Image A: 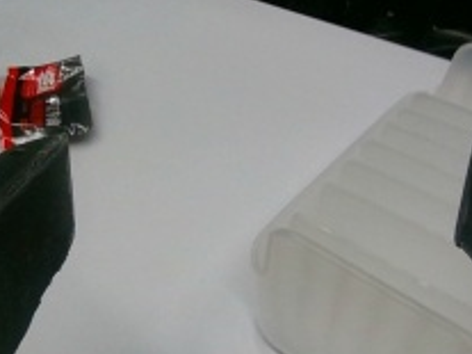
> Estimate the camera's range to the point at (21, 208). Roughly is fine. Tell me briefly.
About 7 centimeters.
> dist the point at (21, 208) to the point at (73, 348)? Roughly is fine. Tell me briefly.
About 19 centimeters.
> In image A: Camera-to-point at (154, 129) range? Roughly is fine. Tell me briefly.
Looks like 39 centimeters.
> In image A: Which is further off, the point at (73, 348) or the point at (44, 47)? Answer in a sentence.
My answer is the point at (44, 47).
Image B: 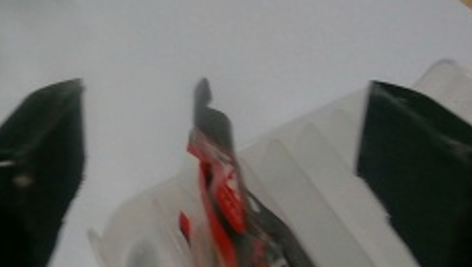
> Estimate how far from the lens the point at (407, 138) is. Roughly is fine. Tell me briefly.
Roughly 9 centimeters from the viewpoint.
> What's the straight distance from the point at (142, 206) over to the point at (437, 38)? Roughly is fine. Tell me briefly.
32 centimeters or so.
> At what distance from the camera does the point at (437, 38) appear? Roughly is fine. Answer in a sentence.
The depth is 43 centimeters.
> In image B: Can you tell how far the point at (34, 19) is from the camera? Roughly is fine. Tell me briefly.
Roughly 39 centimeters.
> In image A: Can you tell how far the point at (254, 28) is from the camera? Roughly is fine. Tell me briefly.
Maybe 56 centimeters.
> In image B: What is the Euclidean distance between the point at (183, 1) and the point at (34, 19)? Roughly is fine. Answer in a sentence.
It's about 14 centimeters.
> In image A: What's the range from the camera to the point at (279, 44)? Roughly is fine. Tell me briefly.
Estimated at 53 centimeters.
